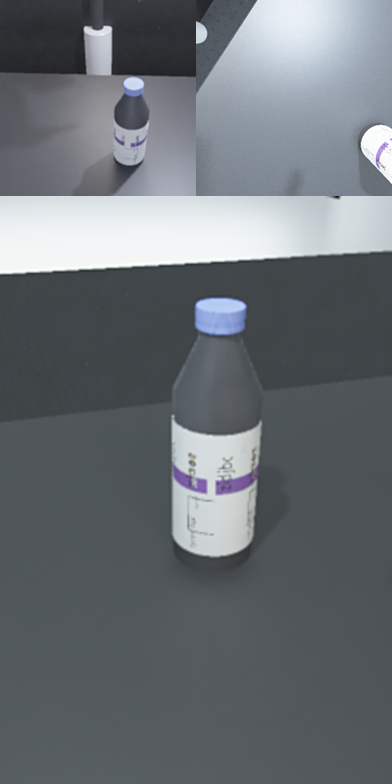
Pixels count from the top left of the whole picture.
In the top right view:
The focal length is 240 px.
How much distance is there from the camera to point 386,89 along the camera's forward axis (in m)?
0.375

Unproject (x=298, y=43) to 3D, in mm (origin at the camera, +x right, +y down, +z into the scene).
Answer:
(7, -78, 344)

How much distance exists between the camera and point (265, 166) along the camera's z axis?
1.233 ft

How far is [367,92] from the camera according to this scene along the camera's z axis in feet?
1.220

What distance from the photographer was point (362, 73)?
14.35 inches

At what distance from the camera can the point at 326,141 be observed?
1.247 feet

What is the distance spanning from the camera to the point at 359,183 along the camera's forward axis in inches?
15.90

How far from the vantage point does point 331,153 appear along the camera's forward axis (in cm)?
38.5

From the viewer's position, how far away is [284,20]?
13.24 inches

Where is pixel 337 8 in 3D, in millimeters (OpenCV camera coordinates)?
(62, -126, 341)

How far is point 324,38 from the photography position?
34.7 centimetres
